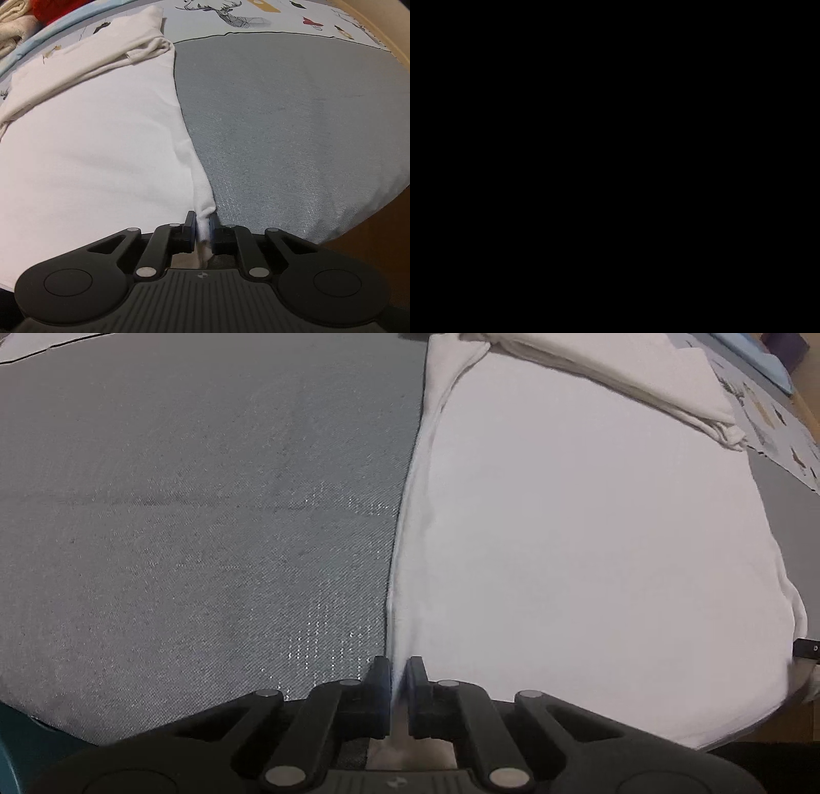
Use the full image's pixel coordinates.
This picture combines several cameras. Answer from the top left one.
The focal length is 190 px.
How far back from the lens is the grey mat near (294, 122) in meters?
0.21
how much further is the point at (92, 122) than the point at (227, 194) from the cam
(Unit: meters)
0.04
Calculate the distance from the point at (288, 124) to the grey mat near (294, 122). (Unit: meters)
0.01
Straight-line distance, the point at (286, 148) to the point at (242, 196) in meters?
0.08
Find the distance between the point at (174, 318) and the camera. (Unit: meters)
0.04
